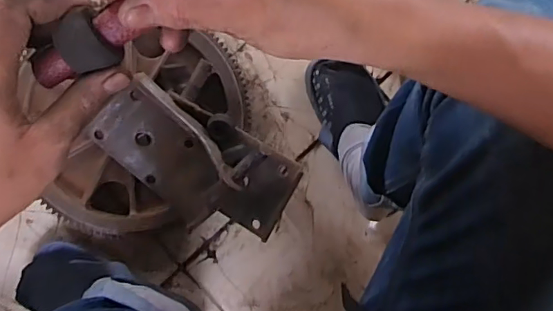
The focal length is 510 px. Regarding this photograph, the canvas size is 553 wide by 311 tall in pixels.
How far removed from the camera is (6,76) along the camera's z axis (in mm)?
231

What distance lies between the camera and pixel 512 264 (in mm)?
377

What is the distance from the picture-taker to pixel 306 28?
0.233 m

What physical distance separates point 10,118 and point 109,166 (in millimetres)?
467

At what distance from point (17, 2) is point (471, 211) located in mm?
322

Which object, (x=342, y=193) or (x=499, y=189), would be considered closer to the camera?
(x=499, y=189)

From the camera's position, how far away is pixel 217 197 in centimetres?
65.6

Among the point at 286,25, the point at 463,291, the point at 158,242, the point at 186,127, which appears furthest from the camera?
the point at 158,242

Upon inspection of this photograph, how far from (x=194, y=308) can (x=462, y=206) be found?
1.534ft

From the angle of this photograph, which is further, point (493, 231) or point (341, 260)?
point (341, 260)

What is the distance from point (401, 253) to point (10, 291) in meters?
0.553

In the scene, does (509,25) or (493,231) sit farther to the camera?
(493,231)

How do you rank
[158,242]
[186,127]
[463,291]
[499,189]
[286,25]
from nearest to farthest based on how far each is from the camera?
[286,25] < [499,189] < [463,291] < [186,127] < [158,242]

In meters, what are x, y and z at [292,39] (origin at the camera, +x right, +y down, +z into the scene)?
(0.007, -0.054, 0.237)

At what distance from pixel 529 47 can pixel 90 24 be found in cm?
21.5

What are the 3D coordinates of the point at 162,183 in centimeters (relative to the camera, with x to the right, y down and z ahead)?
(-15.3, 3.7, 68.6)

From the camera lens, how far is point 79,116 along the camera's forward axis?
0.843 feet

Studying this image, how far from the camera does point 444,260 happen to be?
1.374 ft

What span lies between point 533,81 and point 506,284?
0.636 ft

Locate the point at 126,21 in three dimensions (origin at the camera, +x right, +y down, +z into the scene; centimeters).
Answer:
(-7.0, -6.3, 24.0)

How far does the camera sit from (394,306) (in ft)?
1.557

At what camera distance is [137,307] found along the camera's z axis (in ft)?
1.858

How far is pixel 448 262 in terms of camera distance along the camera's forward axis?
0.416 metres
